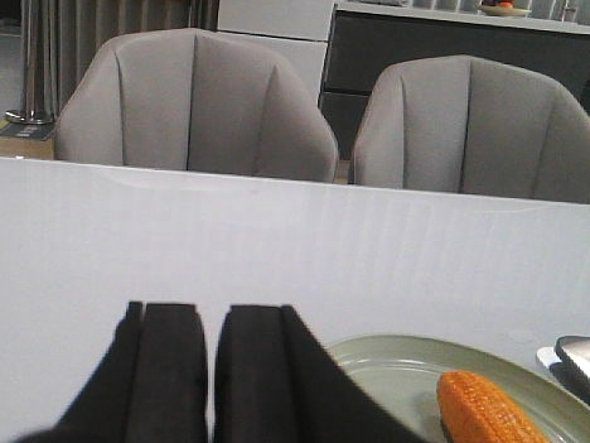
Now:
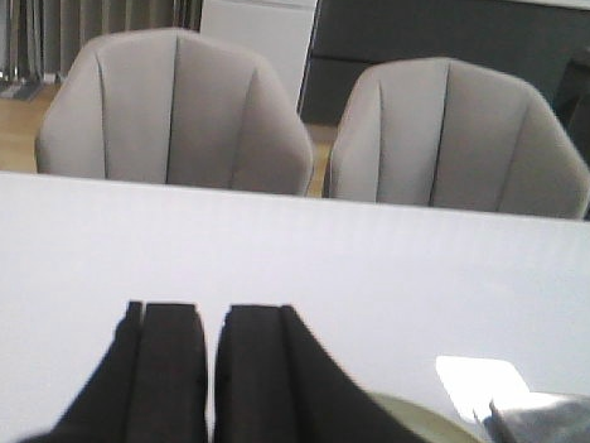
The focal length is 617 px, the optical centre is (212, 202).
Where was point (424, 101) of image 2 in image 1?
[448, 97]
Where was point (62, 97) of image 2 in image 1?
[80, 94]
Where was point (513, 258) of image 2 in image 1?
[557, 233]
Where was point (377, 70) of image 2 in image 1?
[398, 67]
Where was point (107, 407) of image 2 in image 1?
on the gripper
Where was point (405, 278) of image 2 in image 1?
[444, 249]
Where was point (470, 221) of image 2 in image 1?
[507, 203]
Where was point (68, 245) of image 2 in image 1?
[88, 218]
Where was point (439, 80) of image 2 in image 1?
[461, 76]
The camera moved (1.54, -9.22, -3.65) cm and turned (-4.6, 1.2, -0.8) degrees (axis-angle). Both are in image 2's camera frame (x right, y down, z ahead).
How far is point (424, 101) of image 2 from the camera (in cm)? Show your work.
Match in image 1: (448, 97)
Lens distortion: small
With the camera's turn undone = (448, 97) rotated by (4.6, -1.2, 0.8) degrees = (439, 50)
Shift in y = 50 − 101 = -51 px
Pixels from centre = 50 − 202 = -152 px
Depth = (focal length × move down − pixels from centre × move ahead) ÷ shift = (617 × (-9.22) − (-152) × (-3.65)) ÷ (-51) = (-5688.74 − 554.8) ÷ (-51) = -6243.54 ÷ (-51) = 122.4 cm
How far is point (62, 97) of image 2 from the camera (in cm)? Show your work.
Match in image 1: (80, 94)
Lens distortion: small
With the camera's turn undone = (80, 94) rotated by (4.6, -1.2, 0.8) degrees = (66, 39)
Shift in y = 39 − 97 = -58 px
Pixels from centre = 39 − 202 = -163 px
Depth = (focal length × move down − pixels from centre × move ahead) ÷ shift = (617 × (-9.22) − (-163) × (-3.65)) ÷ (-58) = (-5688.74 − 594.95) ÷ (-58) = -6283.69 ÷ (-58) = 108.3 cm
